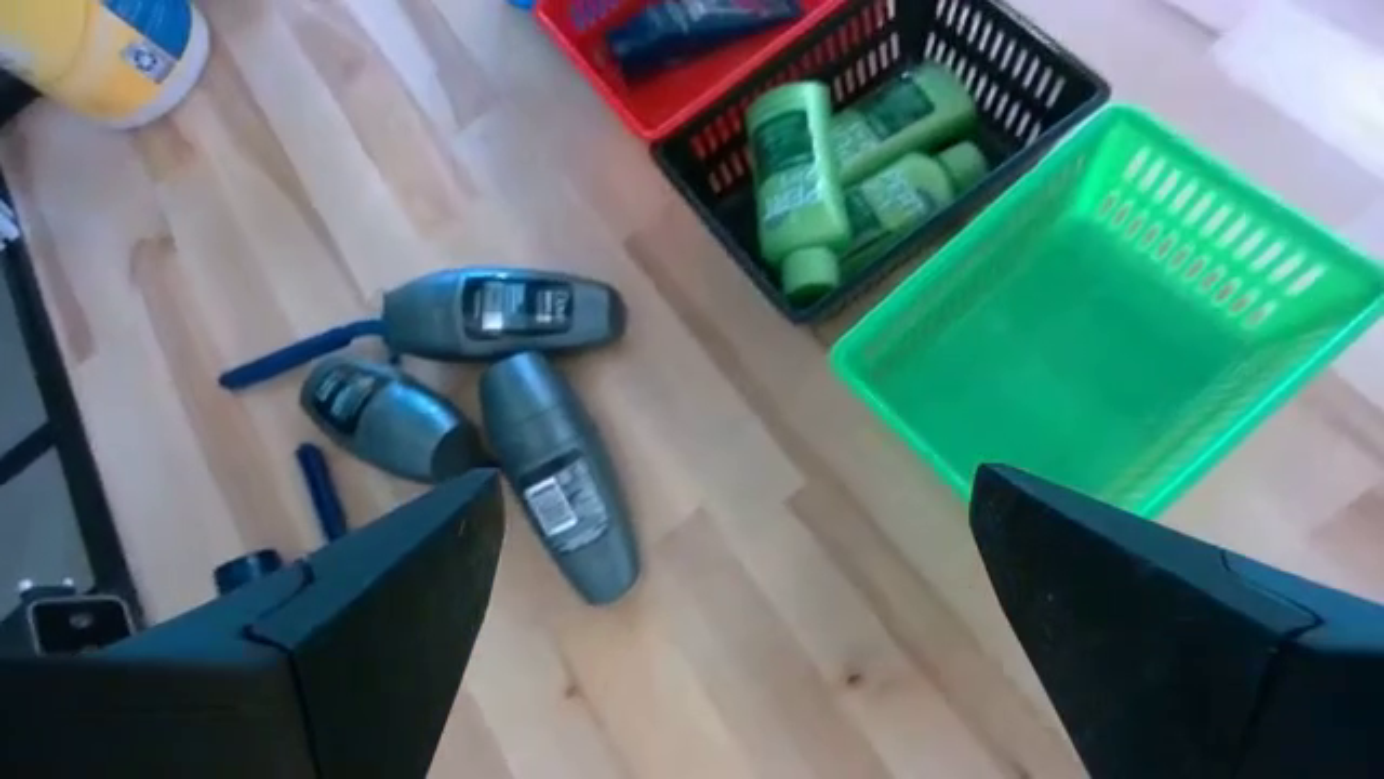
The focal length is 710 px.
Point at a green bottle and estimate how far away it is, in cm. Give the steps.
Pixel: (805, 223)
Opposite edges: (757, 199), (839, 188)
Span in the image = √((839 − 757)² + (199 − 188)²) = 83 px
Physical span ≈ 3.3 cm
Distance = focal length × physical span / span in the image = 710 × 3.3 / 83 = 28.2 cm
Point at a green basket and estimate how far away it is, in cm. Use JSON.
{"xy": [1132, 310], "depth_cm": 29.4}
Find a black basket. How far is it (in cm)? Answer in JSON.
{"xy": [1034, 89], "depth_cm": 29.7}
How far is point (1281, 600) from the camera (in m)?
0.064
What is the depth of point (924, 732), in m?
0.269
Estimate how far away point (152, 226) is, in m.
0.448
